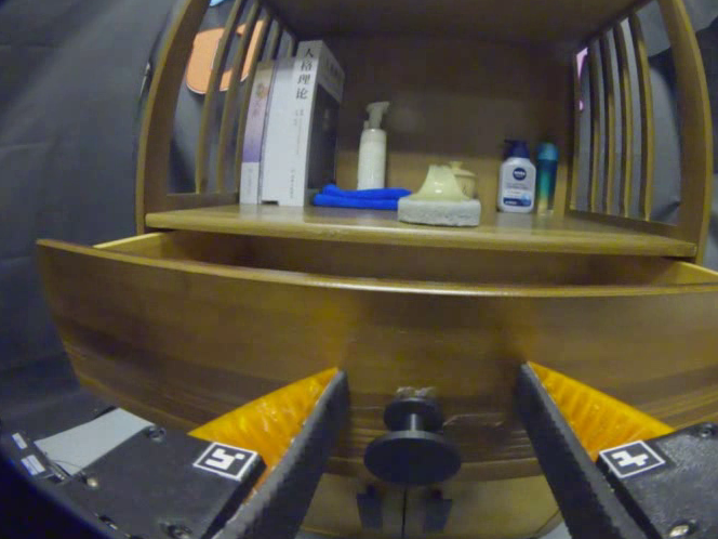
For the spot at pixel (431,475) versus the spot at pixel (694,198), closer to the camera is the spot at pixel (431,475).
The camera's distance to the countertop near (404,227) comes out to 267 mm.
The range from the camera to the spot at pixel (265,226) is 272 mm.
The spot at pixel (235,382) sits 168 mm from the camera.
